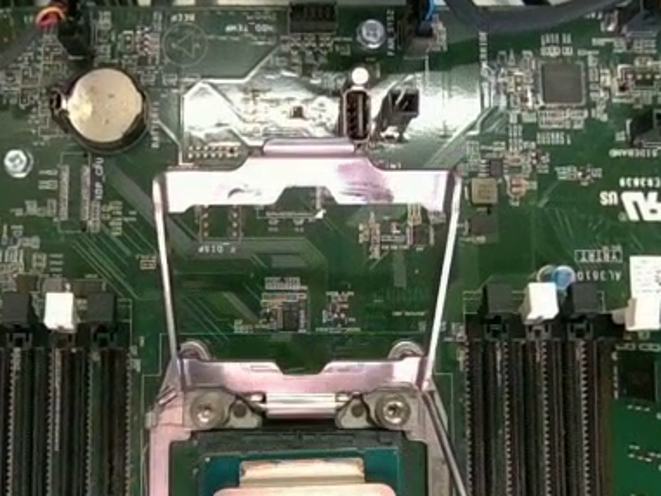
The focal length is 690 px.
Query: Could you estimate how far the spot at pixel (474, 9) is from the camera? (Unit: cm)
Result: 17.4 cm.
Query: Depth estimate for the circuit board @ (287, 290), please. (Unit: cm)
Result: Looks like 18.0 cm.
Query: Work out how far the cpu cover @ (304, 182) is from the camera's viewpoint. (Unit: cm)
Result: Roughly 13.7 cm.
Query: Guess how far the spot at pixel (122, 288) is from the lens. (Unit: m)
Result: Depth: 0.175 m.
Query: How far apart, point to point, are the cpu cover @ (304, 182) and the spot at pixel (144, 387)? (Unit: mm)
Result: It's about 73 mm.
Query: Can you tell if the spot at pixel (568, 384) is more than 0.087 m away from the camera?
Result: Yes
